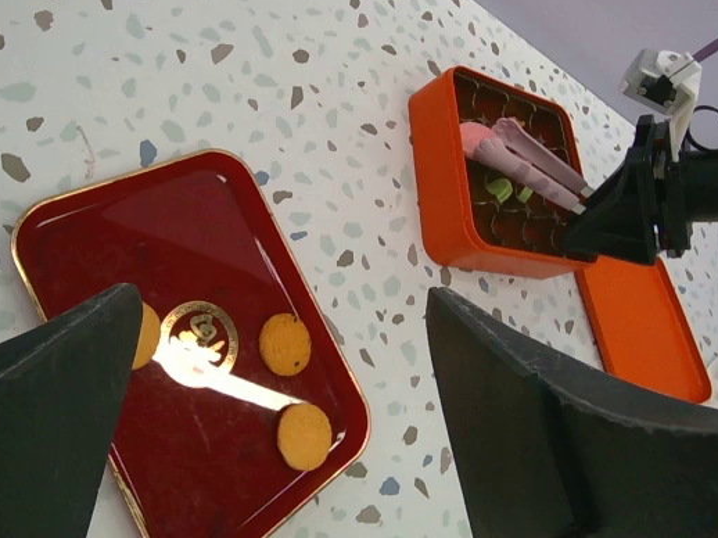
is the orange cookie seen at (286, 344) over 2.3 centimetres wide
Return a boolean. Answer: True
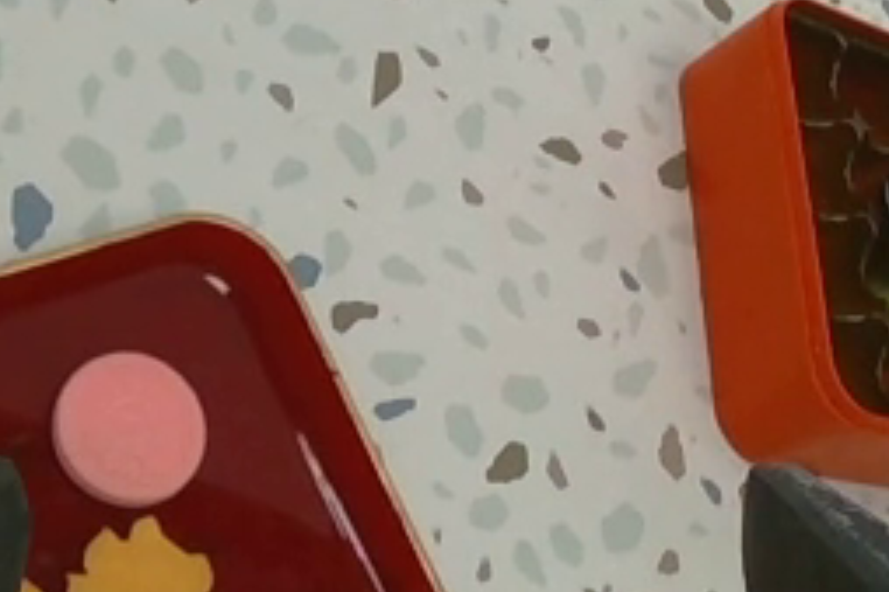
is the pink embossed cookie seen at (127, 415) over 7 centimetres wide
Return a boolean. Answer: False
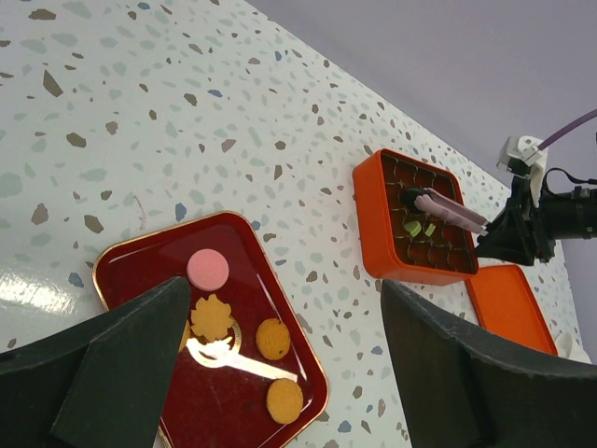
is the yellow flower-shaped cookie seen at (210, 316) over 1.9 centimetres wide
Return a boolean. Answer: True
